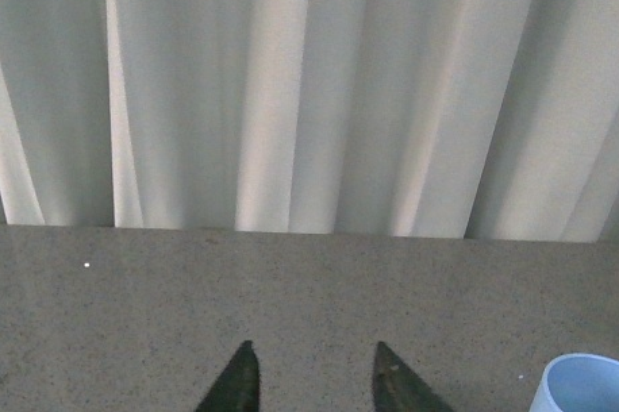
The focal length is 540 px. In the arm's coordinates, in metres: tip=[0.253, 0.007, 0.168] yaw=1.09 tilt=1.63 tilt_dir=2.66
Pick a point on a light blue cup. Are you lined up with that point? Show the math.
Light blue cup: at (616, 411)
Where the gripper would land, going straight down: below the picture
Gap right in the picture ≈ 0.222 m
Gap up in the picture ≈ 0.172 m
Picture right, in the arm's axes = (cos(yaw), sin(yaw)) = (cos(1.09), sin(1.09)) = (0.462, 0.887)
Picture up, in the arm's axes = (-sin(yaw), cos(yaw)) = (-0.887, 0.462)
Move = gap right * picture right + gap up * picture up = 0.222 * (0.462, 0.887) + 0.172 * (-0.887, 0.462) = (-0.050, 0.276) m
Target = tip + move = (0.253, 0.007) + (-0.050, 0.276) = (0.203, 0.283) m
Length of the move = sqrt((-0.050)^2 + 0.276^2) = 0.280 m
Lined up (within 0.02 m)? 0.280 >= 0.02, so no
